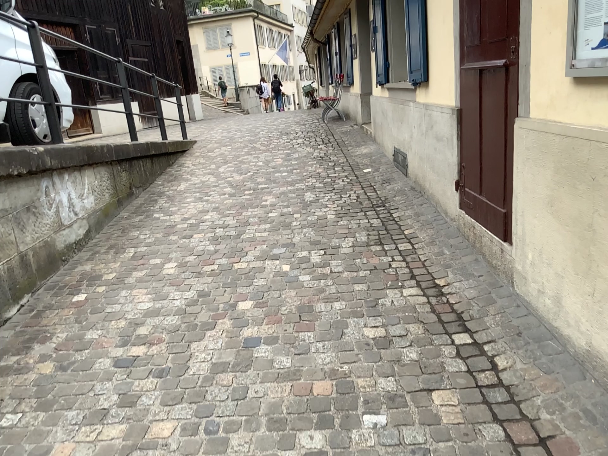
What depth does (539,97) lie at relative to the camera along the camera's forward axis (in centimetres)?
222

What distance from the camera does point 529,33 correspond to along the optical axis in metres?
2.27

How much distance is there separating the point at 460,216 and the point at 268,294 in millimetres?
1440

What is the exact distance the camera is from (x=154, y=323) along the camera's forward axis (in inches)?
116

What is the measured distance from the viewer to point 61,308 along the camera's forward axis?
3270 mm

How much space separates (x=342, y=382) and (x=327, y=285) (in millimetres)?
1015

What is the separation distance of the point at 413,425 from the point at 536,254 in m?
1.03

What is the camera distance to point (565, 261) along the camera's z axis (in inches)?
83.8

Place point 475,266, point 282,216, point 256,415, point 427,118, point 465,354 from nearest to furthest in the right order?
point 256,415 < point 465,354 < point 475,266 < point 427,118 < point 282,216

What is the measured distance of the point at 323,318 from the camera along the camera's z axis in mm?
2818

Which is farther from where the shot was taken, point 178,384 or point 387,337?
point 387,337

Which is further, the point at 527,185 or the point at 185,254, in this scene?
the point at 185,254

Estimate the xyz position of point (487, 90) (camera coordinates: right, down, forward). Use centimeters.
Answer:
(104, -76, 279)

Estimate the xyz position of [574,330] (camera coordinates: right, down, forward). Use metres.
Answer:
(1.16, 0.43, 2.12)

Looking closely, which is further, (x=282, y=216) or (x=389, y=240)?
(x=282, y=216)

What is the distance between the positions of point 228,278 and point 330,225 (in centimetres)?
115

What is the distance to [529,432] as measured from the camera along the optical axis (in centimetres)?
185

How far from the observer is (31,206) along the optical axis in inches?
142

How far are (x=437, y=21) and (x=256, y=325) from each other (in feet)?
8.32

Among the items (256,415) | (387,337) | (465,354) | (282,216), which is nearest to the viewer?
(256,415)

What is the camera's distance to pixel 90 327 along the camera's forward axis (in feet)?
9.73

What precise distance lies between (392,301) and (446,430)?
3.46 feet

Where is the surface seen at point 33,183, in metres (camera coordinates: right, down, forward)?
(-1.93, -0.33, 3.67)
